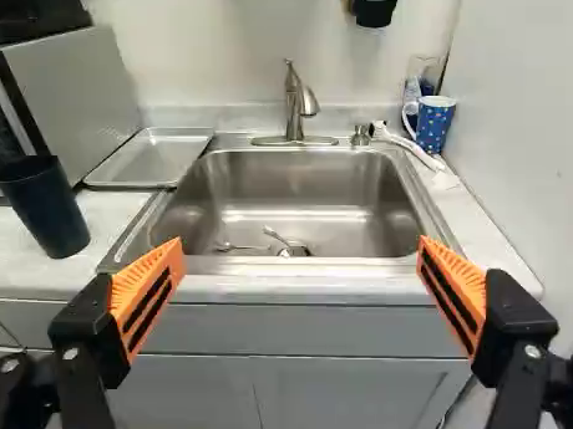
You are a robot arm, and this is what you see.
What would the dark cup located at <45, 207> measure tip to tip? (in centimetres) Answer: 17.5 centimetres
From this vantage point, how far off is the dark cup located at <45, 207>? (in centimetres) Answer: 43.6 centimetres
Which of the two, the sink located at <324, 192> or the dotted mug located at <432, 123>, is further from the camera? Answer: The sink
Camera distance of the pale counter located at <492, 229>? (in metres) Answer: 0.536 metres
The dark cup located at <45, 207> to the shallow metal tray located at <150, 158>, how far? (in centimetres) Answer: 35.2 centimetres
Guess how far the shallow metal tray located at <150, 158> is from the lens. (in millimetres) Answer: 775 millimetres
